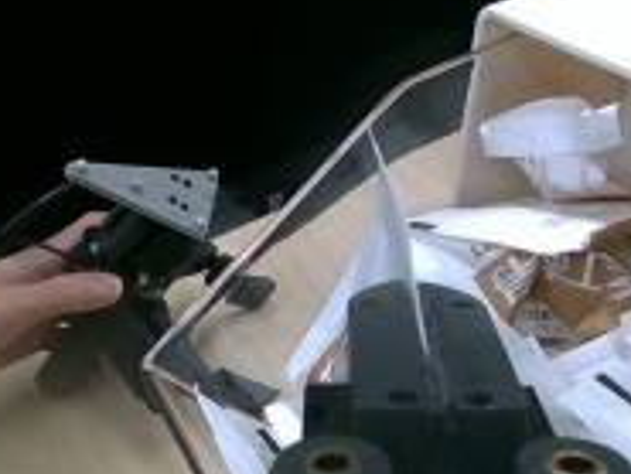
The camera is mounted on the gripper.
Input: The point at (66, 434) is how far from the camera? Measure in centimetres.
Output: 43.6 centimetres.
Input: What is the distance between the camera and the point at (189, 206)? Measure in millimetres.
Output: 383 millimetres.
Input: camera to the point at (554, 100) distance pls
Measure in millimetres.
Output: 174 millimetres.
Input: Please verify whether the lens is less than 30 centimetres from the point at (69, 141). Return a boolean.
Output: False
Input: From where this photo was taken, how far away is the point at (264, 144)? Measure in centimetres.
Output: 80.5 centimetres.
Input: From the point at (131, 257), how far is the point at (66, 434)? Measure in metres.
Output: 0.125 metres.
